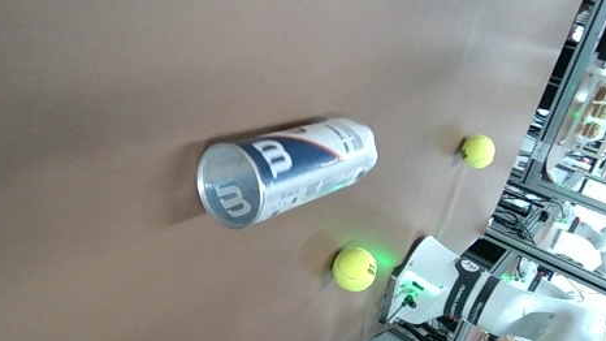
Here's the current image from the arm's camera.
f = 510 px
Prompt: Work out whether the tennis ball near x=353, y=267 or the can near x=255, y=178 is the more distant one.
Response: Of the tennis ball near x=353, y=267 and the can near x=255, y=178, the one with the larger depth is the tennis ball.

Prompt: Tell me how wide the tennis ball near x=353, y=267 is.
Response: The tennis ball near x=353, y=267 measures 0.064m across.

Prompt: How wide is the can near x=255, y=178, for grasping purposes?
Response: The real width of the can near x=255, y=178 is roughly 0.070m.

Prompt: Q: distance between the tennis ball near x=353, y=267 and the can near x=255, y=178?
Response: The straight-line distance between the tennis ball near x=353, y=267 and the can near x=255, y=178 is 0.367m.

